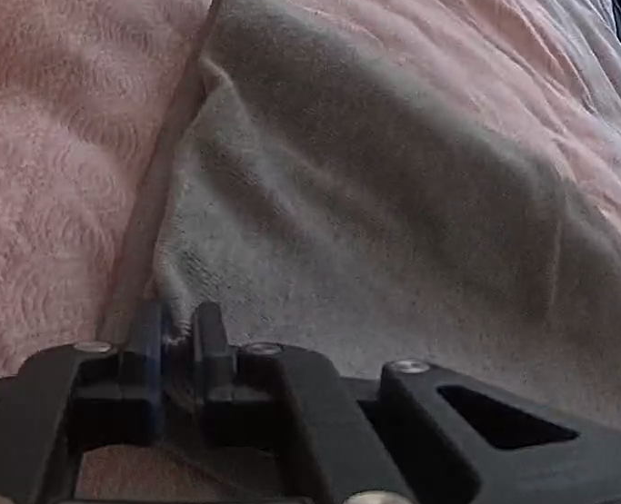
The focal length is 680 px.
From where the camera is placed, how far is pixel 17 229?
18.2 centimetres

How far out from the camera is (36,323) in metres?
0.175

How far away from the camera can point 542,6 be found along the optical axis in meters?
0.645

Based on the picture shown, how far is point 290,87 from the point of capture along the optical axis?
241 millimetres

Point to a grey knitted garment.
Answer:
(382,194)

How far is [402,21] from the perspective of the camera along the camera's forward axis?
16.22 inches

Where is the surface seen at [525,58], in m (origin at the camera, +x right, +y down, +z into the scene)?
(0.193, -0.160, 0.552)

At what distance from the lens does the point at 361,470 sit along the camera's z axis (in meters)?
0.072

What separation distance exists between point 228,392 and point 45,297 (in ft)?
0.328

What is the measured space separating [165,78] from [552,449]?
219 millimetres

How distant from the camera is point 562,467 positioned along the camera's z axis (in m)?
0.071

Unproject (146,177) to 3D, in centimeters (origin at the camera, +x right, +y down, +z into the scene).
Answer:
(-5.5, -2.5, 22.4)

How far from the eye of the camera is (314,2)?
369mm

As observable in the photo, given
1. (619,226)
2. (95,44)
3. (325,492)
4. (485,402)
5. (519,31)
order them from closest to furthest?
(325,492) < (485,402) < (95,44) < (619,226) < (519,31)

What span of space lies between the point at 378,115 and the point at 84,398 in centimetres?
18.5

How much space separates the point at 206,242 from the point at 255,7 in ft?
0.327

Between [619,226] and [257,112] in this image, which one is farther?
[619,226]

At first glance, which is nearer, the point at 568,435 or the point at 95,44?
the point at 568,435
